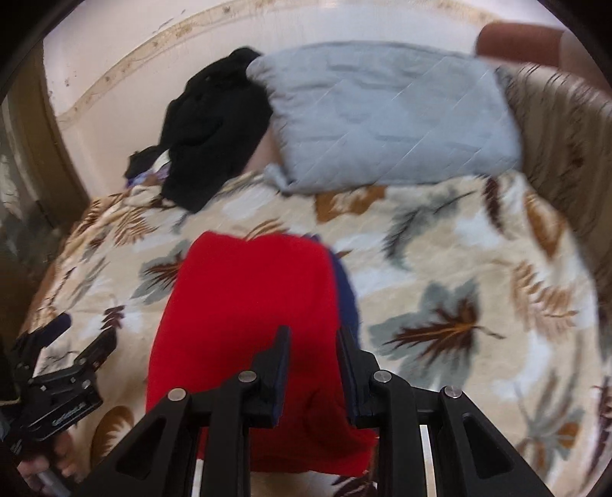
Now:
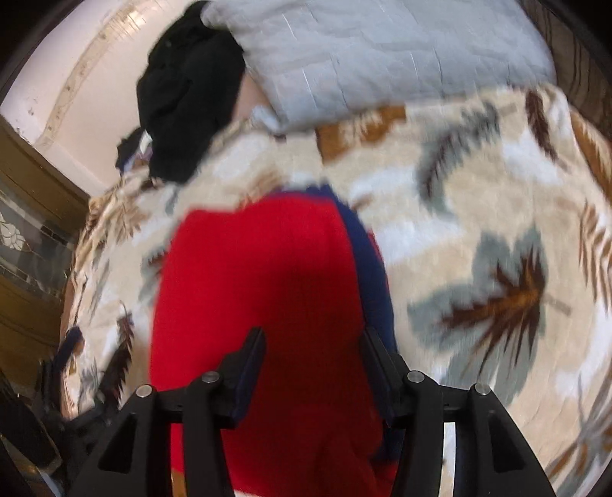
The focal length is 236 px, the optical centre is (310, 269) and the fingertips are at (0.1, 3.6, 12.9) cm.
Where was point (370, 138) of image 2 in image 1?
[355, 209]
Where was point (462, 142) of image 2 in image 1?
[425, 218]
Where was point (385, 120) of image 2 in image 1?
[369, 197]
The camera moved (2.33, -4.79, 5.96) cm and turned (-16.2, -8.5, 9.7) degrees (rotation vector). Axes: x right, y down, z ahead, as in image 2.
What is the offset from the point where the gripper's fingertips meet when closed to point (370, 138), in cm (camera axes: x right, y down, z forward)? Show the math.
In image 1: (355, 209)
Lens distortion: too large to triangulate
Depth by eye ≈ 23.7 cm
Right of the camera ≈ 7.0 cm
Down from the camera ≈ -15.3 cm
Offset = (right, down, depth) - fingertips = (7.0, -15.3, 23.7) - (0.1, 3.6, 12.9) = (6.9, -18.9, 10.8) cm
Between the fingers? no
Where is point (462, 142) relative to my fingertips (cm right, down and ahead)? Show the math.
In image 1: (425, 218)
Lens distortion: too large to triangulate
Depth by eye ≈ 18.7 cm
Right of the camera ≈ 16.4 cm
Down from the camera ≈ -13.8 cm
Offset = (right, down, depth) - fingertips = (16.4, -13.8, 18.7) - (0.1, 3.6, 12.9) = (16.3, -17.4, 5.8) cm
Between the fingers? no
